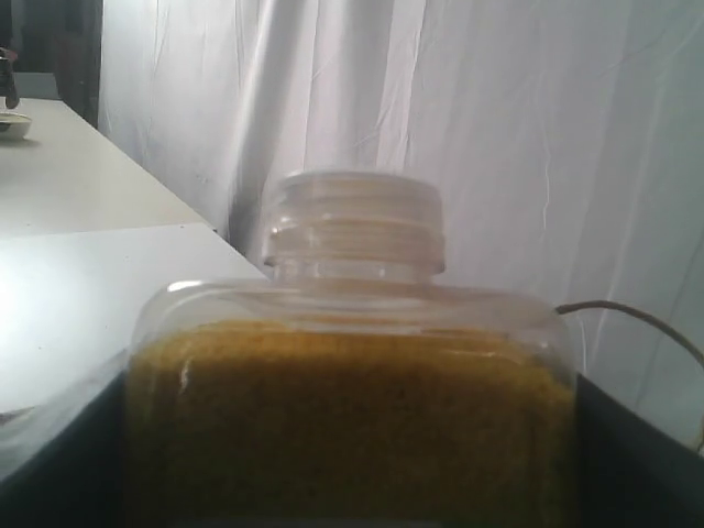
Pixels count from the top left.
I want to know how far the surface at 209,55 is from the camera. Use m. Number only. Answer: 1.261
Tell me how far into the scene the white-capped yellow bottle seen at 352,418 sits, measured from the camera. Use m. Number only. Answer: 0.081
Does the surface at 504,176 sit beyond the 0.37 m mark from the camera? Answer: yes
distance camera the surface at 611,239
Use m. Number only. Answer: 0.523
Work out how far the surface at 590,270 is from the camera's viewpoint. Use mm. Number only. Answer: 543
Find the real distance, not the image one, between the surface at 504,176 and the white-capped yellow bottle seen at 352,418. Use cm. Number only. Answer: 57.4
